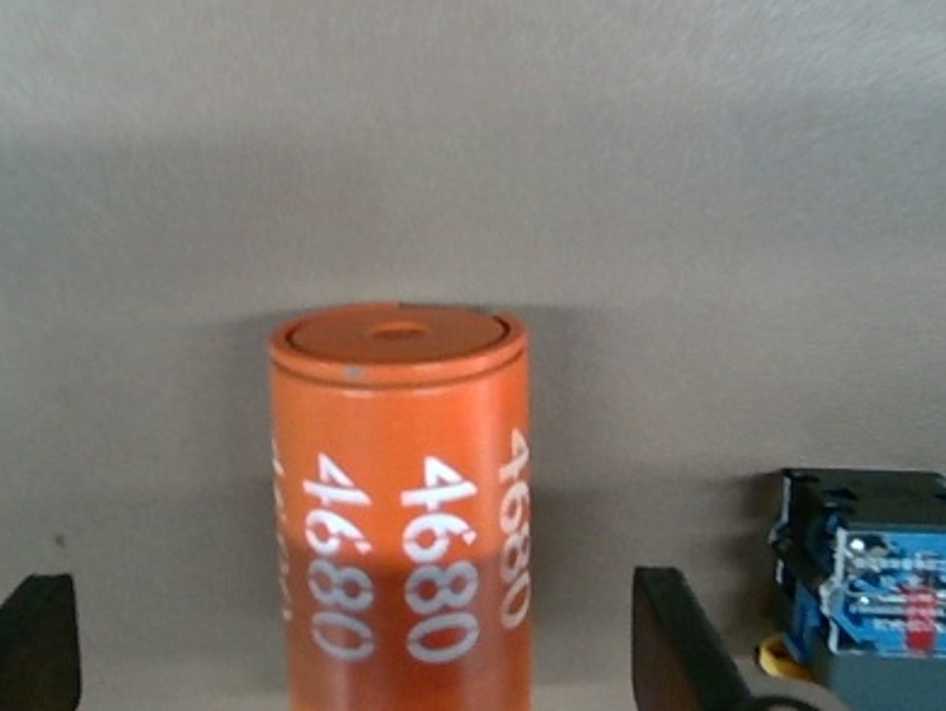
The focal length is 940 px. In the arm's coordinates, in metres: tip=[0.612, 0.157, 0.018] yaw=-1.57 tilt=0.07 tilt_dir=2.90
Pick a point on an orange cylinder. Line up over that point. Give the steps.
Orange cylinder: at (401, 566)
Going straight down, the gripper lands at: (360, 591)
Offset right in the picture ~ 0.007 m
Offset up in the picture ~ 0.010 m
Picture right, in the arm's axes = (cos(yaw), sin(yaw)) = (cos(-1.57), sin(-1.57)) = (0.001, -1.000)
Picture up, in the arm's axes = (-sin(yaw), cos(yaw)) = (1.000, 0.001)
Move = offset right * picture right + offset up * picture up = 0.007 * (0.001, -1.000) + 0.010 * (1.000, 0.001) = (0.010, -0.007) m
Target = tip + move = (0.612, 0.157) + (0.010, -0.007) = (0.622, 0.150) m
Length of the move = sqrt(0.010**2 + (-0.007)**2) = 0.012 m
Lined up already (within 0.02 m)? 0.012 < 0.02, so yes
